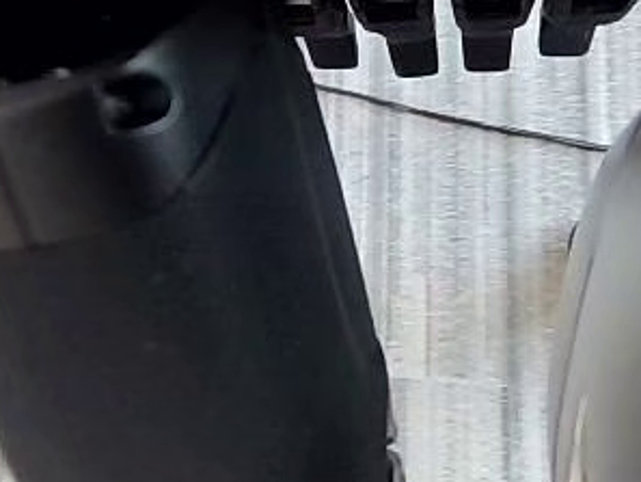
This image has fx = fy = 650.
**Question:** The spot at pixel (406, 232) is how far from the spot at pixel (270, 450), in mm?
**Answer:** 596

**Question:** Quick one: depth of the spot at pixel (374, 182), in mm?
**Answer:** 671

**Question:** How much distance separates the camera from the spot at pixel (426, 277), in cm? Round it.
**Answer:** 64

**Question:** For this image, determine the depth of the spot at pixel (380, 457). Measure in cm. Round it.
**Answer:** 8

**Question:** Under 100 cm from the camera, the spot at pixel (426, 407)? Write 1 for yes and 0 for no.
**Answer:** 1

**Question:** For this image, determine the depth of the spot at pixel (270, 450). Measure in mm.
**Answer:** 62

